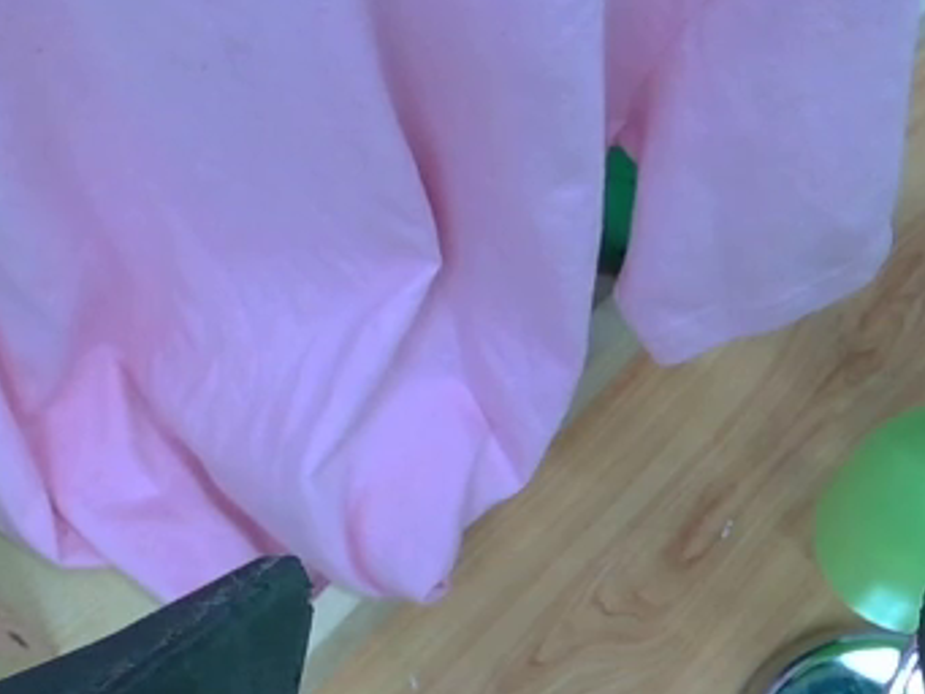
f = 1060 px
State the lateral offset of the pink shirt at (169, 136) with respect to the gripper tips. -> Left by 0.149 metres
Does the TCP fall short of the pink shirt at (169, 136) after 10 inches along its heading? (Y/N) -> N
